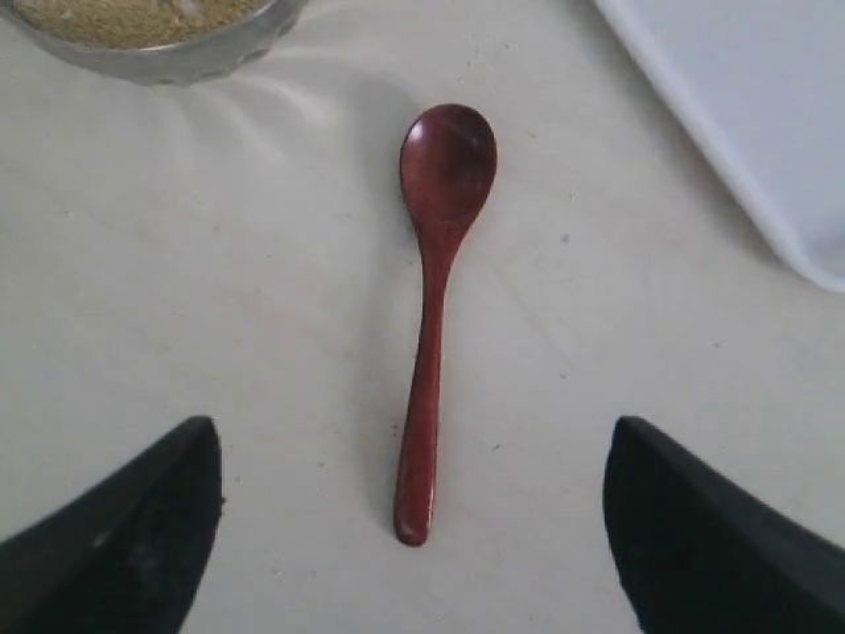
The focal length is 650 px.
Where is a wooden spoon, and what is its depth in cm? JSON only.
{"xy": [446, 164], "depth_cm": 27.4}
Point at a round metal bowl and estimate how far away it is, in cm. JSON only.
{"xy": [209, 56], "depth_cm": 24.2}
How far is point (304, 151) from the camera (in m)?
0.29
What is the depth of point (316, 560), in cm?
25.6
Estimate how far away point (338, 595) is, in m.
0.25
